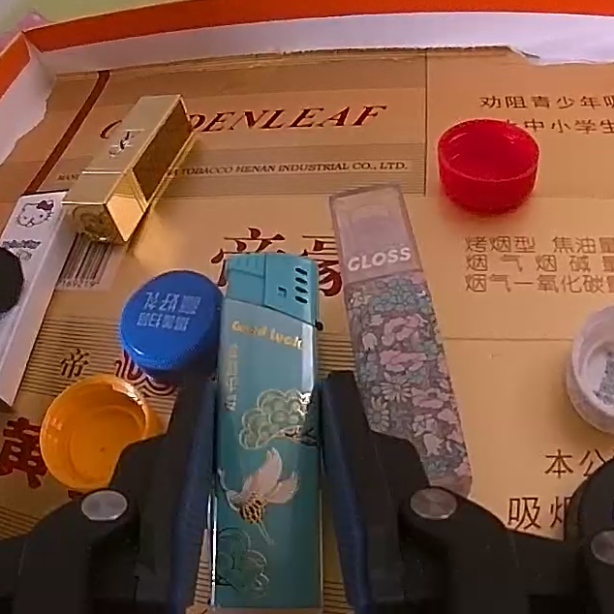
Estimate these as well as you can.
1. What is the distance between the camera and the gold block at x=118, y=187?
Around 180 mm
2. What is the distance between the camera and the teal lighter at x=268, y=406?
Around 118 mm
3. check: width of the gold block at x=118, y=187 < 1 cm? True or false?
False
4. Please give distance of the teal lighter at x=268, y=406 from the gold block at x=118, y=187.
Around 92 mm
